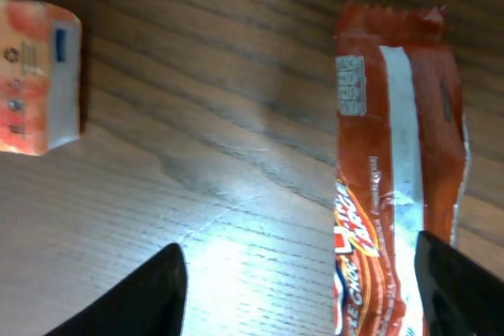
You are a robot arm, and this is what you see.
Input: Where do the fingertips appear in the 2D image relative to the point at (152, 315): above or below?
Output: The fingertips appear above the point at (152, 315) in the 2D image.
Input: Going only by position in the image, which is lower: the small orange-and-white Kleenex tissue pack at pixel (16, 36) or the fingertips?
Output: In the image, the fingertips appear lower than the small orange-and-white Kleenex tissue pack at pixel (16, 36).
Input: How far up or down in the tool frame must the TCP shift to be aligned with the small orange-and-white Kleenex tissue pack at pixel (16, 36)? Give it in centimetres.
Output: It's 5.5cm up in the gripper's frame.
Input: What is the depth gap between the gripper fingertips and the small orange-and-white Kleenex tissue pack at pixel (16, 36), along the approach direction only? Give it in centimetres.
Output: Something like 4.8cm.
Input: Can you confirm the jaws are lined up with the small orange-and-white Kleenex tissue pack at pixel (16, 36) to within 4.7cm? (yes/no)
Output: no
